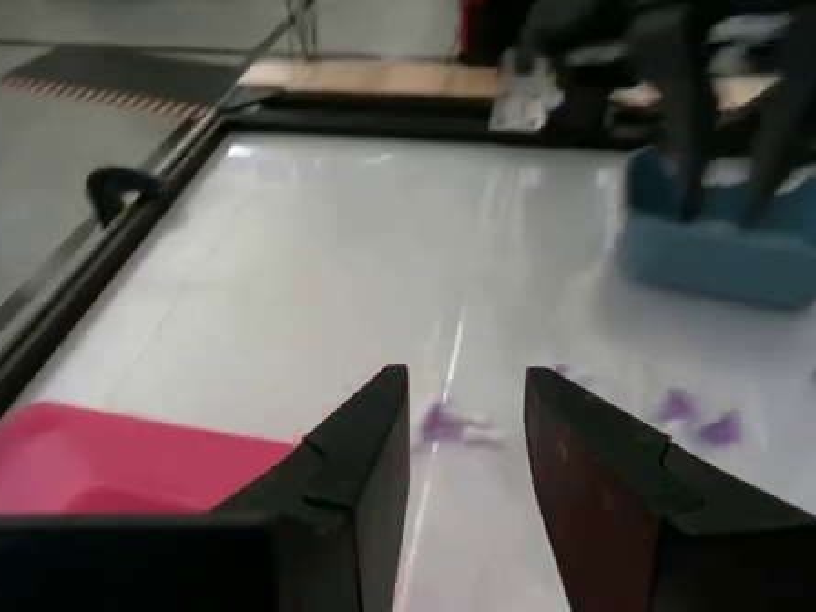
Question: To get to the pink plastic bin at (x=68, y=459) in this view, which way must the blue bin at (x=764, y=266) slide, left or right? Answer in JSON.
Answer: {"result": "left"}

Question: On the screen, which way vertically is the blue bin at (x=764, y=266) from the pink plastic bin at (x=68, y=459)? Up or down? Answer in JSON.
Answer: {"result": "up"}

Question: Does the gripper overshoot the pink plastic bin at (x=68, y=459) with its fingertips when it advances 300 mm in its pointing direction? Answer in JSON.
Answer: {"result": true}

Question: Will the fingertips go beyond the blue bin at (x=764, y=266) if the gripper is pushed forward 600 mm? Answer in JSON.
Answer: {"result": true}

